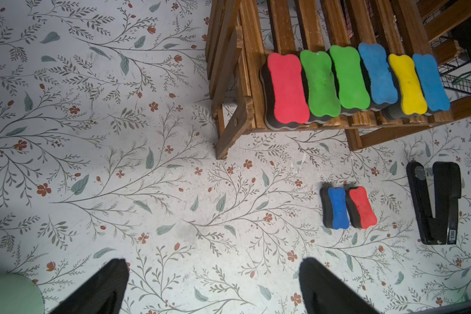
[INFO] the yellow eraser at [402, 64] lateral displacement (m): right 0.220
[INFO] viewer distance to the yellow eraser at [402, 64] (m): 0.209
[INFO] end-effector offset to the blue eraser at [384, 92] (m): right 0.190, up 0.062, forward 0.149
